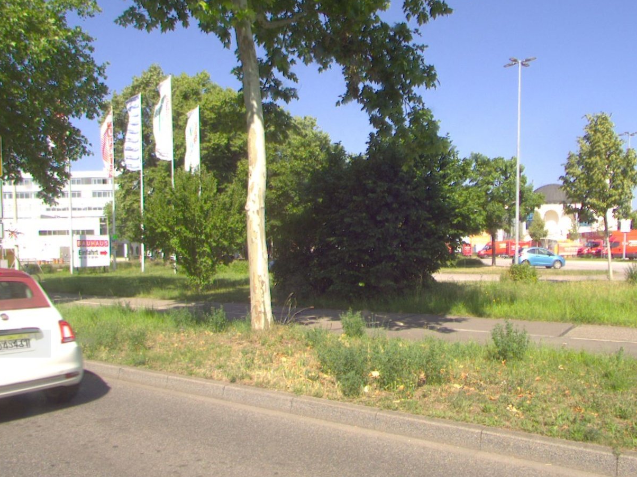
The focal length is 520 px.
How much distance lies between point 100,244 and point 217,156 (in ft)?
64.2

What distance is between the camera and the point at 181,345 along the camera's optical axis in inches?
326

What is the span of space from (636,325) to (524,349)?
5.17 meters

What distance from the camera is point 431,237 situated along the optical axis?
1518 cm

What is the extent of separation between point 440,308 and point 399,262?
7.54 ft

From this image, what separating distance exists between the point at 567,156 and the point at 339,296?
10732 mm

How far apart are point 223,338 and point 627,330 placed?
787cm

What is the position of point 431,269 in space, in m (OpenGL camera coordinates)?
(3.38, -0.89, -15.19)

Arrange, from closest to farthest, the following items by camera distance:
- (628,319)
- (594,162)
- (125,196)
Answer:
(628,319) → (594,162) → (125,196)

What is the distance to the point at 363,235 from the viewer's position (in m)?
14.4

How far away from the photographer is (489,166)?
35049 mm

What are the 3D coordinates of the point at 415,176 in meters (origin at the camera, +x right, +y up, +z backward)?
(2.69, 1.66, -14.33)

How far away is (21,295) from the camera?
6.14 meters

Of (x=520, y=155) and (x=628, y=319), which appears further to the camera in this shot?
(x=520, y=155)

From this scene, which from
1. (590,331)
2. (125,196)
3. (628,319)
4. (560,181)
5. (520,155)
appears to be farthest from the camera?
(125,196)

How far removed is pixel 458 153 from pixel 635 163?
7869 mm

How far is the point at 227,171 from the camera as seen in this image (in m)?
57.0

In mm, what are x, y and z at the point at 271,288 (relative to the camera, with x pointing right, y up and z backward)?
(-750, -781, -8388)

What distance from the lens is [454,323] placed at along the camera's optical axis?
1136cm

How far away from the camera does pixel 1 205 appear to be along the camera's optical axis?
15.7m

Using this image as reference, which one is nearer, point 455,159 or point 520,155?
point 455,159

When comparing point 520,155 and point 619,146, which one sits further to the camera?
point 520,155

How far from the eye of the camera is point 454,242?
14574 millimetres
